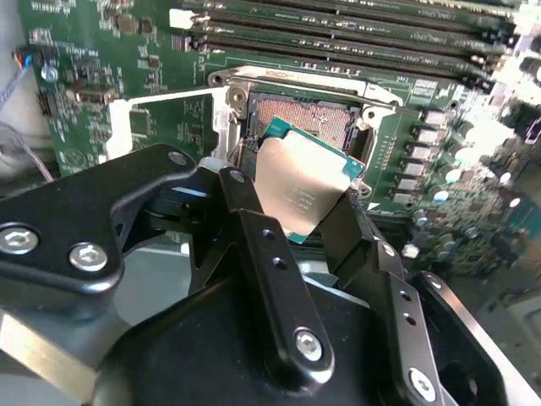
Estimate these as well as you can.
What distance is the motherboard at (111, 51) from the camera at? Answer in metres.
0.167 m
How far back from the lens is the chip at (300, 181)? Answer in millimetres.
143 mm
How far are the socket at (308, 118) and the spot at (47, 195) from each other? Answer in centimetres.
13.7 cm
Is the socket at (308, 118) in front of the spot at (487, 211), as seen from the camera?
yes
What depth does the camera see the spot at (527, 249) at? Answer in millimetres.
215 mm
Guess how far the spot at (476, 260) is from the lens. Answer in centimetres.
24.1 cm
